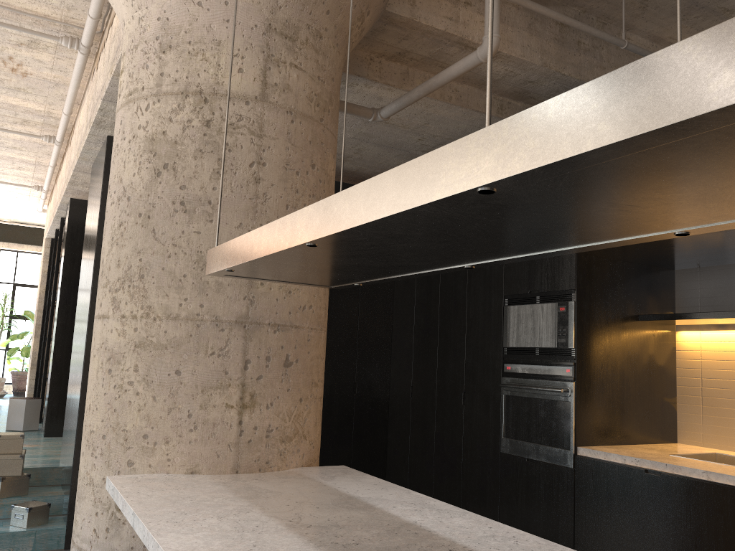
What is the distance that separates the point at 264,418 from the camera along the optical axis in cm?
261

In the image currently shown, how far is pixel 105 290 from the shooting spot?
2.73 metres

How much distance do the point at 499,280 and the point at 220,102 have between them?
8.84 ft

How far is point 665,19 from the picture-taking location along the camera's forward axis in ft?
14.1

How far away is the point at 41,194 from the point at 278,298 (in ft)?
26.0

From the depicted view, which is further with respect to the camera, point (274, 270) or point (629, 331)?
point (629, 331)

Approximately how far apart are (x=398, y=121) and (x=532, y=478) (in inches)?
105

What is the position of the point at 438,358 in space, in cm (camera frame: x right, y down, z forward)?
(59, 69, 527)

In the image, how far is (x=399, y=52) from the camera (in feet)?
13.0

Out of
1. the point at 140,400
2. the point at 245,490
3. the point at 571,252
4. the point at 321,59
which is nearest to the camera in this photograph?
the point at 571,252

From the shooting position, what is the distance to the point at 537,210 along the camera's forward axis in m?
1.11

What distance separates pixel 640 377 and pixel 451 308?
151 centimetres

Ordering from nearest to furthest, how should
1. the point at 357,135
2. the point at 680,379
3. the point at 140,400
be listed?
1. the point at 140,400
2. the point at 680,379
3. the point at 357,135

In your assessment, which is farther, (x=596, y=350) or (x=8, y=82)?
(x=8, y=82)

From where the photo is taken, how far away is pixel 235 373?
101 inches

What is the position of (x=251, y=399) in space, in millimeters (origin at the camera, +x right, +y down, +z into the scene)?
(-471, 503, 2588)

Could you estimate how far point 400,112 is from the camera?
14.7 ft

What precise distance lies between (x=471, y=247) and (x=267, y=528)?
969 millimetres

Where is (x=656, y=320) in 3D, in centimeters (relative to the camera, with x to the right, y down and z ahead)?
(192, 30, 423)

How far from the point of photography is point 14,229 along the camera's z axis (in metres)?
11.9

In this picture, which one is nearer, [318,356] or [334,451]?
[318,356]

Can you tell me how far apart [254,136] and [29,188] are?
26.3ft

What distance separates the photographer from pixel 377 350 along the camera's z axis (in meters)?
5.85
